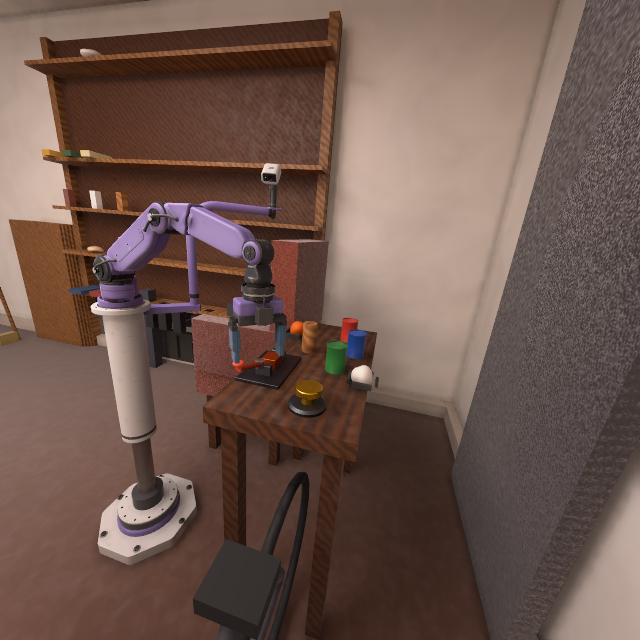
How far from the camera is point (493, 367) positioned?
4.094 ft

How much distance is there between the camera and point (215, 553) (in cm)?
111.9

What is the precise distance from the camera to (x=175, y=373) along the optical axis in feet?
7.891

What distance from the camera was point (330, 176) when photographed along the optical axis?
1919 millimetres

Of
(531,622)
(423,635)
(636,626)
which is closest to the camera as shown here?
(636,626)

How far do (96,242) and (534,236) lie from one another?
3.156 metres

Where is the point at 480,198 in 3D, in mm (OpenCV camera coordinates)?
(1008, -763, 1739)

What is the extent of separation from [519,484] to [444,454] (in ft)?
2.941

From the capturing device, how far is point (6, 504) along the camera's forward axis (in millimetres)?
1236

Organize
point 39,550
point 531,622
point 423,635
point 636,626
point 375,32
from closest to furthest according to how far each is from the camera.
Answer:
point 636,626 → point 531,622 → point 423,635 → point 39,550 → point 375,32

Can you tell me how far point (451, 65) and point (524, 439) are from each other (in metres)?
1.986

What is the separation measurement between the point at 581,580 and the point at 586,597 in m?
0.034

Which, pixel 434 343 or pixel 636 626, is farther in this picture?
pixel 434 343

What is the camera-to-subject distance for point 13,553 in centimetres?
106.4

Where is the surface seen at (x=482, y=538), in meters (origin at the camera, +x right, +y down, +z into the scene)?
(0.649, 0.872, 1.105)

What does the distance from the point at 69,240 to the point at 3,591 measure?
2490 millimetres

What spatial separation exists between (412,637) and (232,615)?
878 mm

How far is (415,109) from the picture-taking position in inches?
66.78

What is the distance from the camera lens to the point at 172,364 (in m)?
2.550

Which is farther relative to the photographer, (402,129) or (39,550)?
(402,129)

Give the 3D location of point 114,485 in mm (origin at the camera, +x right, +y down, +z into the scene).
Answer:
(-1012, 815, 1364)

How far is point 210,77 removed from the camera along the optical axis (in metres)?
1.851

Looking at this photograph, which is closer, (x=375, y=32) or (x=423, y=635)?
(x=423, y=635)
